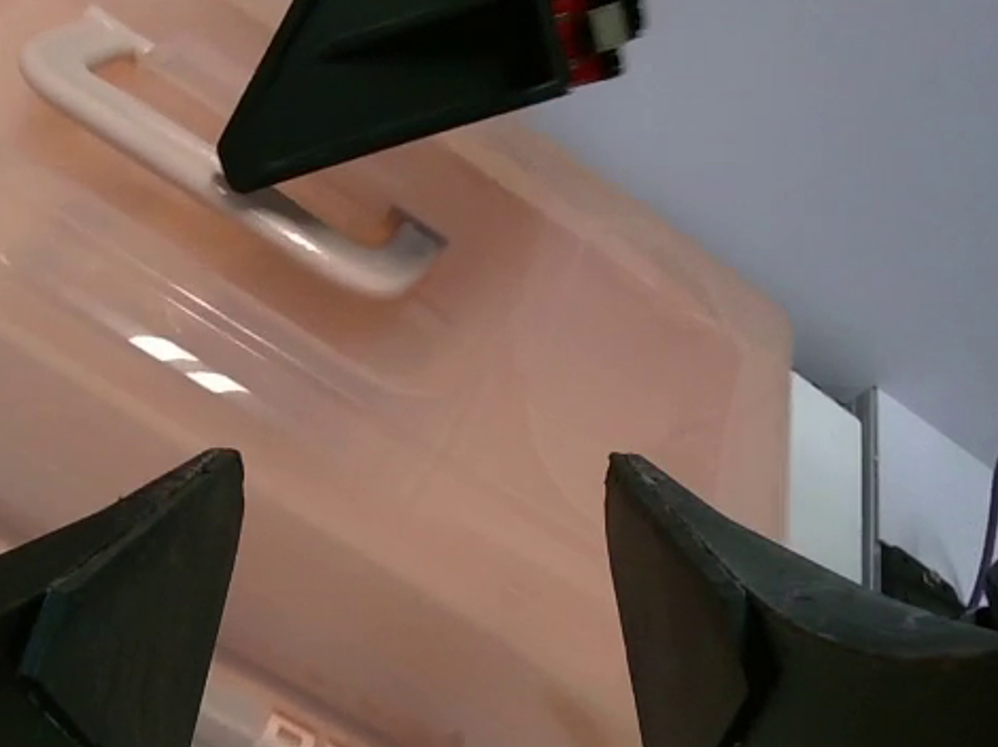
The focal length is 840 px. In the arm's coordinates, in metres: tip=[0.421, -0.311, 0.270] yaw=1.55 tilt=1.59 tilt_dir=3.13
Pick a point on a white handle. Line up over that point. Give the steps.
White handle: at (62, 60)
Where the gripper would land: (220, 703)
Offset right in the picture ≈ -0.092 m
Offset up in the picture ≈ 0.112 m
Picture right, in the arm's axes = (cos(yaw), sin(yaw)) = (cos(1.55), sin(1.55)) = (0.021, 1.000)
Picture up, in the arm's axes = (-sin(yaw), cos(yaw)) = (-1.000, 0.021)
Move = offset right × picture right + offset up × picture up = -0.092 × (0.021, 1.000) + 0.112 × (-1.000, 0.021) = (-0.114, -0.090) m
Goal = tip + move = (0.421, -0.311) + (-0.114, -0.090) = (0.307, -0.401) m
Distance to move = √((-0.114)² + (-0.090)²) = 0.145 m
Lined up to begin with (within 0.02 m)? 0.145 ≥ 0.02, so no
